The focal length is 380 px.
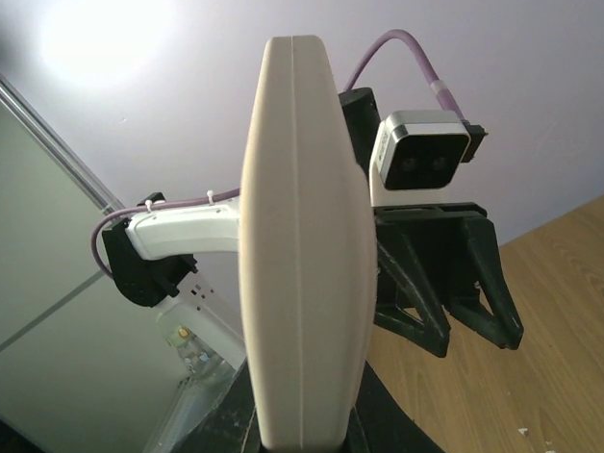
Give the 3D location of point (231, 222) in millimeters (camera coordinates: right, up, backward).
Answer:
(-72, 4, -383)

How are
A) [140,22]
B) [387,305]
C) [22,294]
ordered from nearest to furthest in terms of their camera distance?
1. [387,305]
2. [140,22]
3. [22,294]

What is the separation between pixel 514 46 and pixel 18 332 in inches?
53.63

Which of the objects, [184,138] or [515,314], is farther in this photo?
[184,138]

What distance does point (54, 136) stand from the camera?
77.9 centimetres

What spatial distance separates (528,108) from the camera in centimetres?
64.6

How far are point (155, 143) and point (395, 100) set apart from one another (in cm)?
47.8

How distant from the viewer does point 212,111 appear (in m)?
0.72

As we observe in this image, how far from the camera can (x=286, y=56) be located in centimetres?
6.9

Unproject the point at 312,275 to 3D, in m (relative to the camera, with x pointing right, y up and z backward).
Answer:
(0.001, -0.007, -0.053)

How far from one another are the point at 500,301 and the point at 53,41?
2.789ft

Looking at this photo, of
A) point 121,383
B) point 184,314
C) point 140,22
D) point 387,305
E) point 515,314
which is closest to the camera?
point 515,314

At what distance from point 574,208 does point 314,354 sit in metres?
0.83

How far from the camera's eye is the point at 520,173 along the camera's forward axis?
693 millimetres

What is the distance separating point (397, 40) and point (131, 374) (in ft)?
3.54

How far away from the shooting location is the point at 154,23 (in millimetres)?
663

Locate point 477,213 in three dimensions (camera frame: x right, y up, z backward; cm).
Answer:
(11.5, 0.9, -24.5)

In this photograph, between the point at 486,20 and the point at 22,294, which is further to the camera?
the point at 22,294

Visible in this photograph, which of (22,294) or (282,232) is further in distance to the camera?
(22,294)

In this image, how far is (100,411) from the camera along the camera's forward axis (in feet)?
3.78

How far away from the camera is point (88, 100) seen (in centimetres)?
74.0

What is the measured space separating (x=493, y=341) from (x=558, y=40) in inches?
24.32

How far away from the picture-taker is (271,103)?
6.2cm
